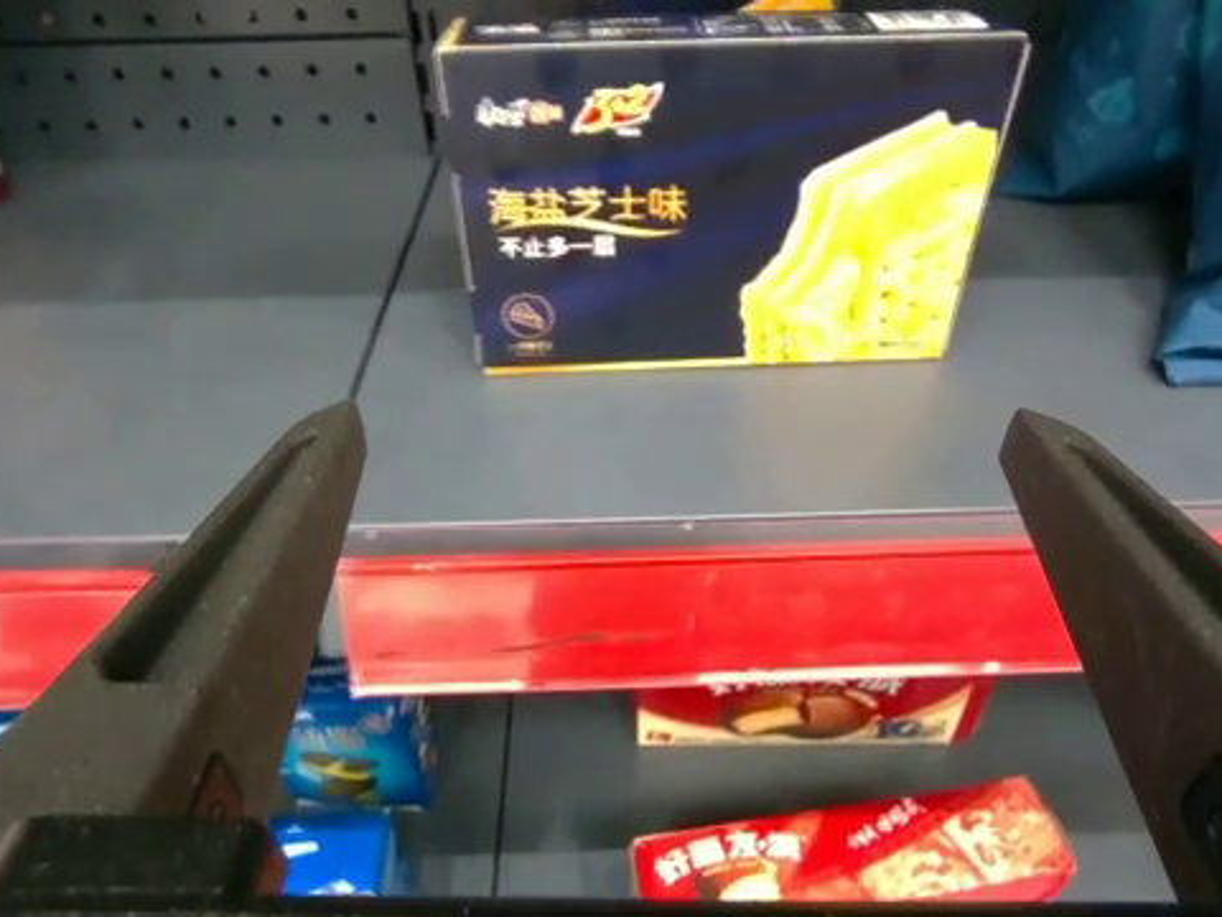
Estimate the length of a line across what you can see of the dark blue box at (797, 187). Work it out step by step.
Physical size ≈ 16.5 cm
Edge pixels: (455, 198), (992, 181)
Size in pixels = √((992 − 455)² + (198 − 181)²) = 537 px
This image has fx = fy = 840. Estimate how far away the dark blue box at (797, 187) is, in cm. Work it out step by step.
Distance = focal length × physical size ÷ size in pixels = 840 × 16.5 ÷ 537 = 25.8 cm
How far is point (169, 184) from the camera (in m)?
0.43
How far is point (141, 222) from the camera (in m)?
0.39
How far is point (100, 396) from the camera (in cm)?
28.5
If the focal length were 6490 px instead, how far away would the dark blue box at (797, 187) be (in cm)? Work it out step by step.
Distance = focal length × physical size ÷ size in pixels = 6490 × 16.5 ÷ 537 = 199.4 cm
